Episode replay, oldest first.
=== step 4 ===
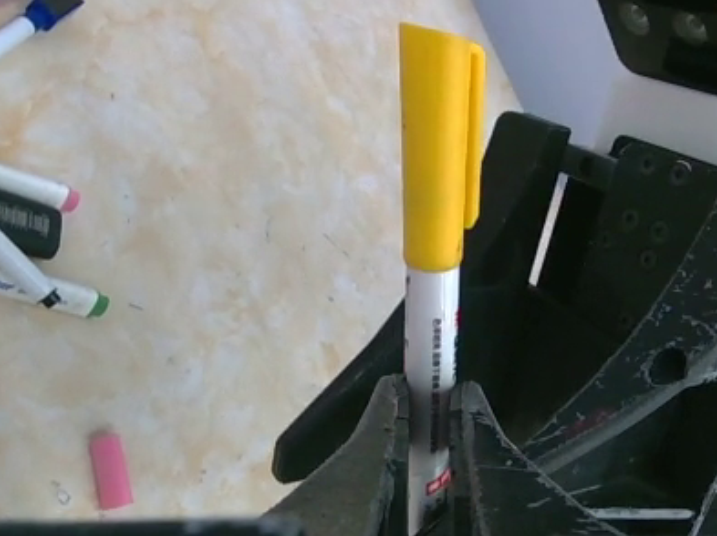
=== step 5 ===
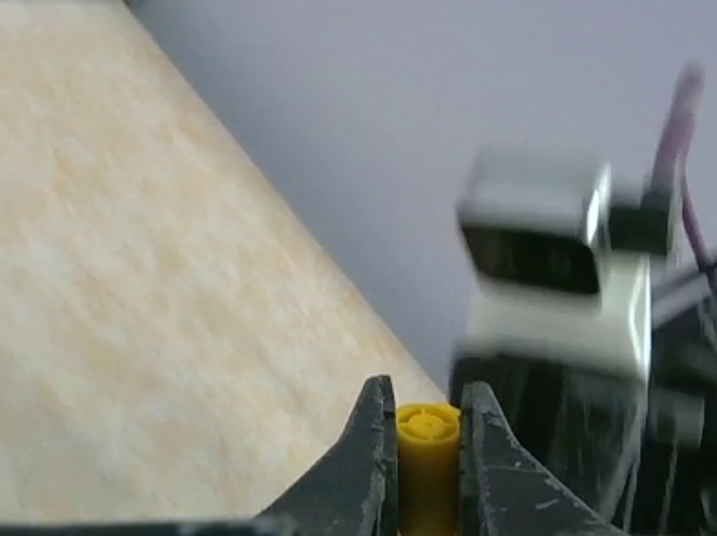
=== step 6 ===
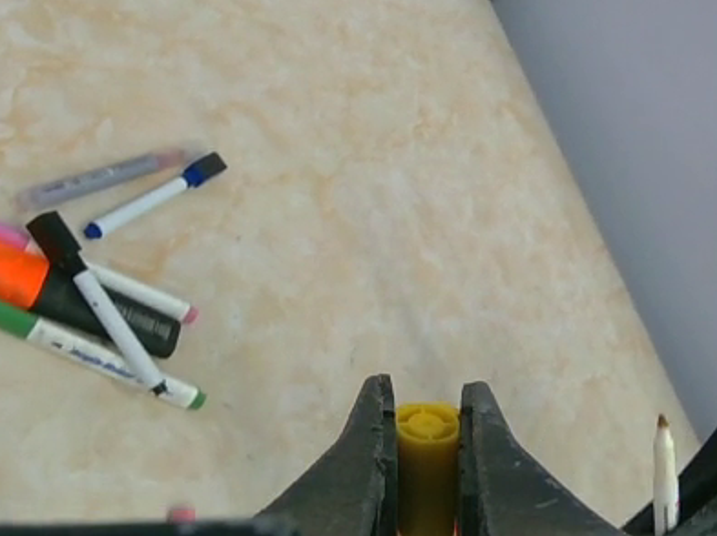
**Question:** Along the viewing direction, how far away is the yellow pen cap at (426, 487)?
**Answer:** 117mm

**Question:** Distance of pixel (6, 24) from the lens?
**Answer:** 424mm

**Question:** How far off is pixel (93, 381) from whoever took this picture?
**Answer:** 370mm

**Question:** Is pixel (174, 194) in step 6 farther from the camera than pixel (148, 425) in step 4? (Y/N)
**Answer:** Y

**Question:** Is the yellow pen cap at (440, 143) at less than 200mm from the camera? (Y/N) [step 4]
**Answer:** Y

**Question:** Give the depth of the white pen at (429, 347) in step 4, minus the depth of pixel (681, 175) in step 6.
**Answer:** -633mm

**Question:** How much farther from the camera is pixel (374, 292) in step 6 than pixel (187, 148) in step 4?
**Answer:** 117mm

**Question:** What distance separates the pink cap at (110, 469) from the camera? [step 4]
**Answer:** 310mm

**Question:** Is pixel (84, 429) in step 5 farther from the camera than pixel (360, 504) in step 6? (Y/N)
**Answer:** Y

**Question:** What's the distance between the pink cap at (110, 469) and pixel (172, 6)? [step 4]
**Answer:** 265mm

